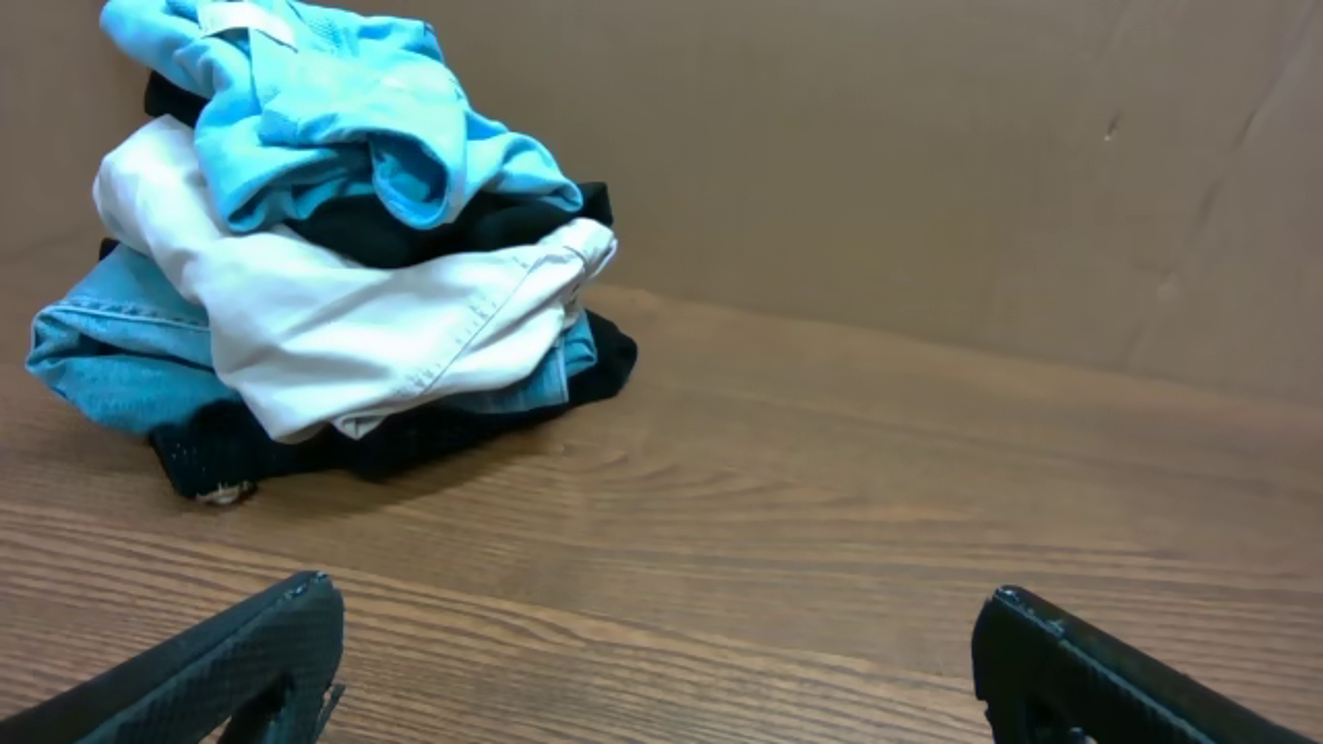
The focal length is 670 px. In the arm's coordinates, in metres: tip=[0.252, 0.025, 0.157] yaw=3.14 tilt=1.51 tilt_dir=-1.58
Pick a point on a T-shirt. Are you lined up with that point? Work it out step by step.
T-shirt: pixel (331, 94)
Going straight down, the gripper lands: below the image
Error right in the image ≈ -0.161 m
Error up in the image ≈ 0.275 m
Image right, in the arm's axes = (cos(yaw), sin(yaw)) = (cos(3.14), sin(3.14)) = (-1.000, 0.002)
Image up, in the arm's axes = (-sin(yaw), cos(yaw)) = (-0.002, -1.000)
Move = error right × image right + error up × image up = -0.161 × (-1.000, 0.002) + 0.275 × (-0.002, -1.000) = (0.160, -0.275) m
Target = tip + move = (0.252, 0.025) + (0.160, -0.275) = (0.412, -0.250) m
Distance to move = √(0.160² + (-0.275)²) = 0.318 m
Lined up (within 0.02 m)? 0.318 ≥ 0.02, so no
